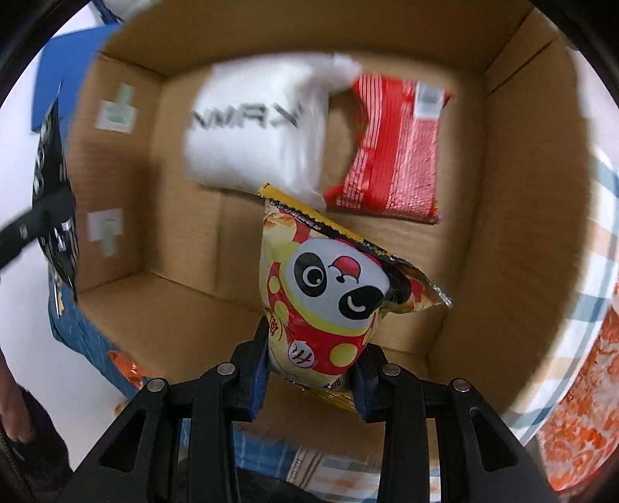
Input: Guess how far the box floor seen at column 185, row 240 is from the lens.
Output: I'd say 0.210 metres.
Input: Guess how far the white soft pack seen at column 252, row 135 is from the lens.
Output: I'd say 0.110 metres.
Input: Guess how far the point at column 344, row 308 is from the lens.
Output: I'd say 0.070 metres.
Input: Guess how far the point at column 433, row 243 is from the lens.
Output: I'd say 0.149 metres.
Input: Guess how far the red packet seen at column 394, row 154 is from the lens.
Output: I'd say 0.113 metres.
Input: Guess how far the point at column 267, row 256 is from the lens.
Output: I'd say 0.084 metres.
